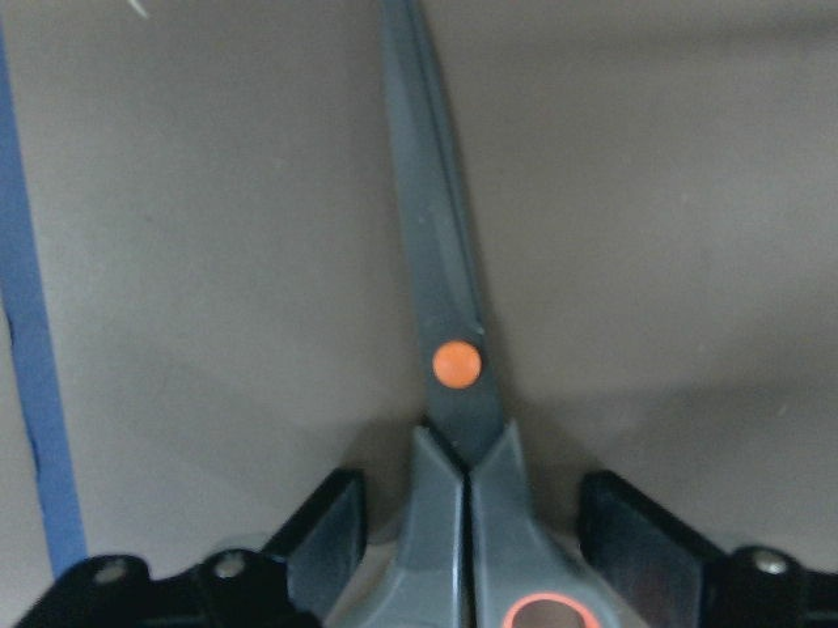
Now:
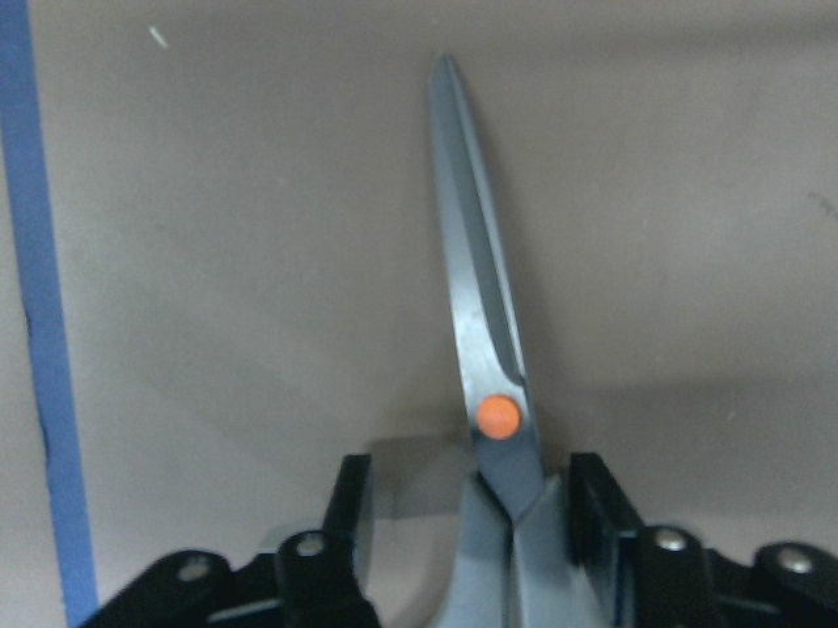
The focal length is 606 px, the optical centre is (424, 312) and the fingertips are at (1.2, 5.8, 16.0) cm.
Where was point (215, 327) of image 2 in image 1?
[210, 327]
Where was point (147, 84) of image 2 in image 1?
[127, 58]
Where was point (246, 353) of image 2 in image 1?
[244, 356]
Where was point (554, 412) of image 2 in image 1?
[568, 423]
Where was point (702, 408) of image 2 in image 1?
[748, 416]
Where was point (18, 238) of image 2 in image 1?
out of view
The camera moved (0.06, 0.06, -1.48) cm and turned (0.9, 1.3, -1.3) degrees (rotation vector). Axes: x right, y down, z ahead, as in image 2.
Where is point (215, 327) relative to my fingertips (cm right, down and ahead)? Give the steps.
Same point in image 1: (210, 327)
Lens distortion: small
Without the rotation = (210, 327) rotated by (-0.9, -1.3, 1.3) degrees = (194, 332)
Shift in x = 194 - 215 = -21 px
Pixels from centre = 194 - 424 = -230 px
Depth = (focal length × move right - pixels from centre × move ahead) / shift = (606 × 0.06 - (-230) × (-1.48)) / (-21) = (36.36 - 340.4) / (-21) = -304.04 / (-21) = 14.5 cm
Right of the camera = (x - centre x) × depth / focal length = (215 - 424) × 14.5 / 606 = -5.0 cm
Down from the camera = (y - centre y) × depth / focal length = (327 - 312) × 14.5 / 606 = 0.4 cm
Offset = (right, down, depth) - fingertips = (-5.0, 0.4, 14.5) - (1.2, 5.8, 16.0) = (-6.2, -5.4, -1.5) cm
Between the fingers? no
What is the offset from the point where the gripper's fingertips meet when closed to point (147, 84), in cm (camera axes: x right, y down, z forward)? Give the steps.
Same point in image 1: (127, 58)
Lens distortion: small
Without the rotation = (127, 58) rotated by (-0.9, -1.3, 1.3) degrees = (118, 59)
Shift in x = 118 - 147 = -29 px
Pixels from centre = 118 - 424 = -306 px
Depth = (focal length × move right - pixels from centre × move ahead) / shift = (606 × 0.06 - (-306) × (-1.48)) / (-29) = (36.36 - 452.88) / (-29) = -416.52 / (-29) = 14.4 cm
Right of the camera = (x - centre x) × depth / focal length = (147 - 424) × 14.4 / 606 = -6.6 cm
Down from the camera = (y - centre y) × depth / focal length = (84 - 312) × 14.4 / 606 = -5.4 cm
Offset = (right, down, depth) - fingertips = (-6.6, -5.4, 14.4) - (1.2, 5.8, 16.0) = (-7.8, -11.2, -1.6) cm
Between the fingers? no
